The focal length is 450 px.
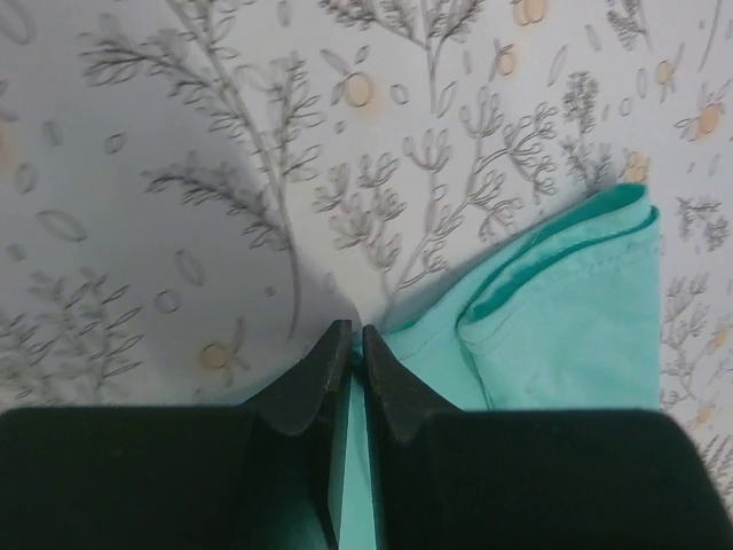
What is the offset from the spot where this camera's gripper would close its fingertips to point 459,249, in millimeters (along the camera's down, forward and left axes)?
(-29, 13, -38)

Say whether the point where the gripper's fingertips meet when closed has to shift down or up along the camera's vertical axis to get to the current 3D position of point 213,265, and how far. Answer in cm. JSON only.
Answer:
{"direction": "up", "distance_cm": 2.2}

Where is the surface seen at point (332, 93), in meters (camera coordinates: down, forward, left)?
(-0.053, 0.127, 0.007)

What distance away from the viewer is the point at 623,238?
186 mm

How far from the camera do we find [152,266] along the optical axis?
0.121 metres

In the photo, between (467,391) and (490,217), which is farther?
(467,391)

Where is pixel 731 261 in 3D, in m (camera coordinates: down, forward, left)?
(-0.010, 0.245, -0.207)

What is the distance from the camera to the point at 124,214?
0.375 feet

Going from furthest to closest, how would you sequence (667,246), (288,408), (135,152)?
(667,246) → (135,152) → (288,408)

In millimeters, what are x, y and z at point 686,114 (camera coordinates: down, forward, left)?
(-72, 193, -143)

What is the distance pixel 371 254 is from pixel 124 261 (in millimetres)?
73

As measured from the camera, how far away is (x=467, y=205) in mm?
158

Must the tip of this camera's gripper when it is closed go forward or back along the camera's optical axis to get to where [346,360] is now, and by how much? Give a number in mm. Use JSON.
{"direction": "back", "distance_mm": 24}

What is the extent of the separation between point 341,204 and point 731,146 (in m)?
0.202

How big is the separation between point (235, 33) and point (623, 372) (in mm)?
222

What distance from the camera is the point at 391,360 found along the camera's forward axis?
10.9 centimetres

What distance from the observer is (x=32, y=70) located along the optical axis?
9.8 centimetres

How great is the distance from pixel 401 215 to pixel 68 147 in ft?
0.309

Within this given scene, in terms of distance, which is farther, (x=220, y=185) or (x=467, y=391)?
(x=467, y=391)

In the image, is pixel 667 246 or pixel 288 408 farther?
pixel 667 246

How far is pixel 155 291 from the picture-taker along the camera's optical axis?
12.3 centimetres

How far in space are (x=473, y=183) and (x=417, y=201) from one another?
0.023m

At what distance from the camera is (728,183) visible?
0.727ft

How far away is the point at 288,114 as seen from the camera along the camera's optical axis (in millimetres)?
124

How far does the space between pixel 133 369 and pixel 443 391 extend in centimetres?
11.3

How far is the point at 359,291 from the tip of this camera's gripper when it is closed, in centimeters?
1.4

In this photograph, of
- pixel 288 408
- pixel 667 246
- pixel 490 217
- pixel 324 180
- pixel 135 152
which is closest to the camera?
pixel 288 408
